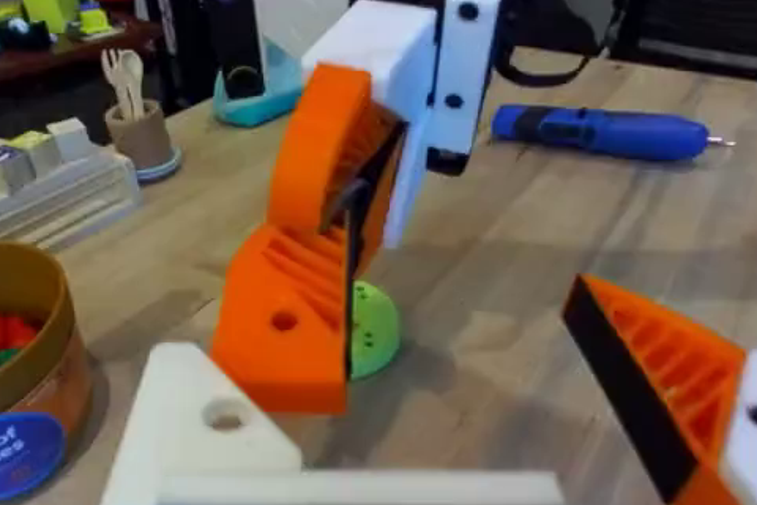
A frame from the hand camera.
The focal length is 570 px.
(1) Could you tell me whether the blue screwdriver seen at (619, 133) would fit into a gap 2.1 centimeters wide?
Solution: No.
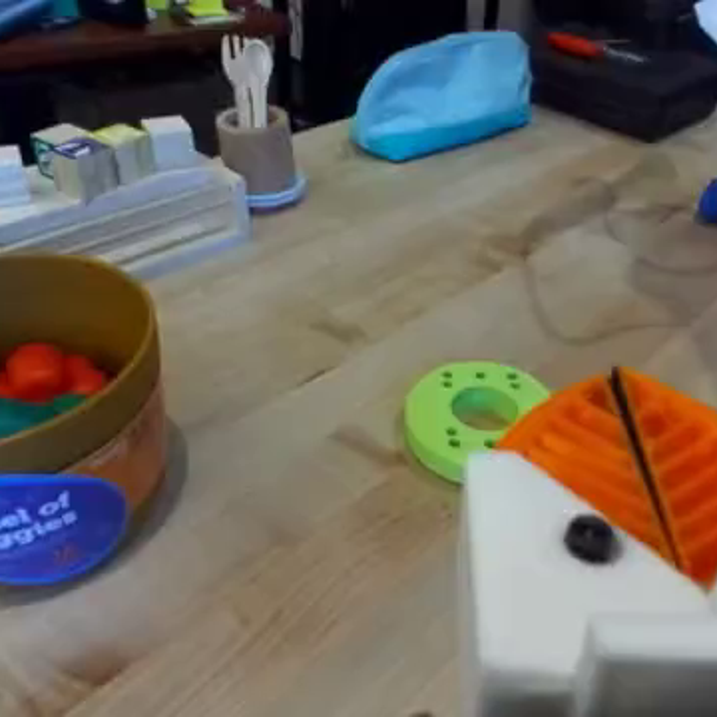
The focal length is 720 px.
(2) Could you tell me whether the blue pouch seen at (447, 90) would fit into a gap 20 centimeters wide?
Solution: Yes.
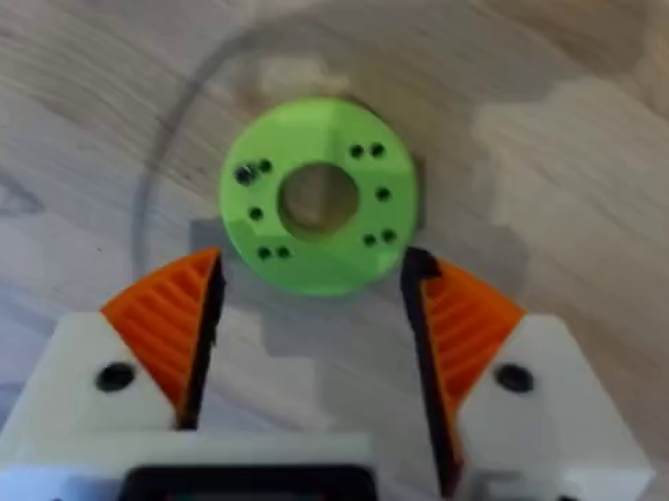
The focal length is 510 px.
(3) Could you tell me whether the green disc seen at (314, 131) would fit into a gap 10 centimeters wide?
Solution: Yes.
